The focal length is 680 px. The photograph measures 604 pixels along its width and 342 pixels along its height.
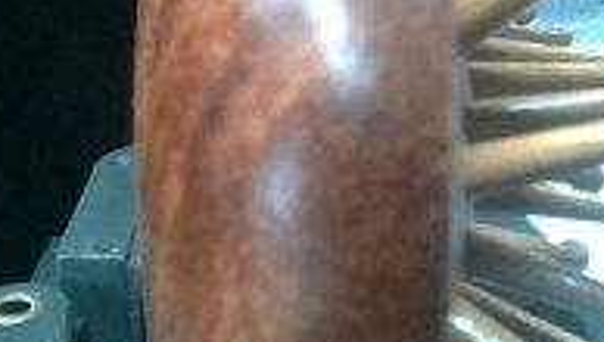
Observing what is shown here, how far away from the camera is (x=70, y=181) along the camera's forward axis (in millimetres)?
1384

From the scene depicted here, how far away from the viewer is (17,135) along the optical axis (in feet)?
4.13

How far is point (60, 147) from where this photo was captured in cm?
134.8

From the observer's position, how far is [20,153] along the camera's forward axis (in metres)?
1.27

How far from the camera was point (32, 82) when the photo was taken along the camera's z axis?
1.26 m

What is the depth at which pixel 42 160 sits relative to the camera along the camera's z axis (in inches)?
51.79

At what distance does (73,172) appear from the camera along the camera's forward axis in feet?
4.54

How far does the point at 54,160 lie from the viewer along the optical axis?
133.9 cm
